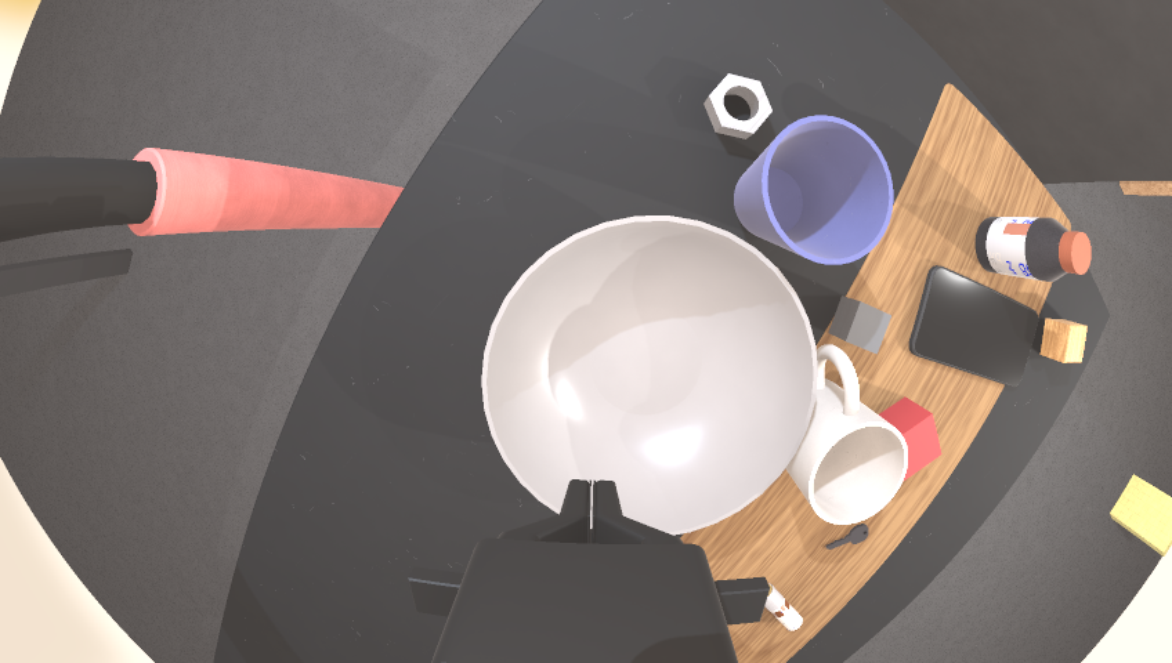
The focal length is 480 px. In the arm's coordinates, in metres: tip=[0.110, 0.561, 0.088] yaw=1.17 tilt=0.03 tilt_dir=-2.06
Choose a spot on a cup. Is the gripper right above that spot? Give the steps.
Cup: at (818, 191)
Going straight down, the gripper lands at: (602, 369)
Offset right in the image ≈ 0.140 m
Offset up in the image ≈ 0.131 m
Image right, in the arm's axes = (cos(yaw), sin(yaw)) = (cos(1.17), sin(1.17)) = (0.390, 0.921)
Image up, in the arm's axes = (-sin(yaw), cos(yaw)) = (-0.921, 0.390)
Move = offset right × image right + offset up × image up = 0.140 × (0.390, 0.921) + 0.131 × (-0.921, 0.390) = (-0.066, 0.180) m
Target = tip + move = (0.110, 0.561) + (-0.066, 0.180) = (0.044, 0.741) m
Length of the move = √((-0.066)² + 0.180²) = 0.192 m
Lined up (within 0.02 m)? 0.192 ≥ 0.02, so no
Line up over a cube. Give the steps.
Cube: at (860, 323)
Going straight down, the gripper lands at: (602, 369)
Offset right in the image ≈ 0.178 m
Offset up in the image ≈ 0.044 m
Image right, in the arm's axes = (cos(yaw), sin(yaw)) = (cos(1.17), sin(1.17)) = (0.390, 0.921)
Image up, in the arm's axes = (-sin(yaw), cos(yaw)) = (-0.921, 0.390)
Move = offset right × image right + offset up × image up = 0.178 × (0.390, 0.921) + 0.044 × (-0.921, 0.390) = (0.029, 0.181) m
Target = tip + move = (0.110, 0.561) + (0.029, 0.181) = (0.139, 0.742) m
Length of the move = √(0.029² + 0.181²) = 0.183 m
Lined up to begin with (within 0.02 m)? 0.183 ≥ 0.02, so no
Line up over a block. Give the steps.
Block: at (914, 433)
Going straight down, the gripper lands at: (602, 369)
Offset right in the image ≈ 0.238 m
Offset up in the image ≈ -0.035 m
Image right, in the arm's axes = (cos(yaw), sin(yaw)) = (cos(1.17), sin(1.17)) = (0.390, 0.921)
Image up, in the arm's axes = (-sin(yaw), cos(yaw)) = (-0.921, 0.390)
Move = offset right × image right + offset up × image up = 0.238 × (0.390, 0.921) + (-0.035) × (-0.921, 0.390) = (0.125, 0.206) m
Target = tip + move = (0.110, 0.561) + (0.125, 0.206) = (0.235, 0.767) m
Length of the move = √(0.125² + 0.206²) = 0.241 m
Lined up to begin with (within 0.02 m)? 0.241 ≥ 0.02, so no
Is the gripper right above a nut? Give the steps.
Nut: at (749, 95)
Going straight down, the gripper lands at: (602, 369)
Offset right in the image ≈ 0.096 m
Offset up in the image ≈ 0.196 m
Image right, in the arm's axes = (cos(yaw), sin(yaw)) = (cos(1.17), sin(1.17)) = (0.390, 0.921)
Image up, in the arm's axes = (-sin(yaw), cos(yaw)) = (-0.921, 0.390)
Move = offset right × image right + offset up × image up = 0.096 × (0.390, 0.921) + 0.196 × (-0.921, 0.390) = (-0.143, 0.165) m
Target = tip + move = (0.110, 0.561) + (-0.143, 0.165) = (-0.033, 0.726) m
Length of the move = √((-0.143)² + 0.165²) = 0.218 m
Lined up (within 0.02 m)? 0.218 ≥ 0.02, so no
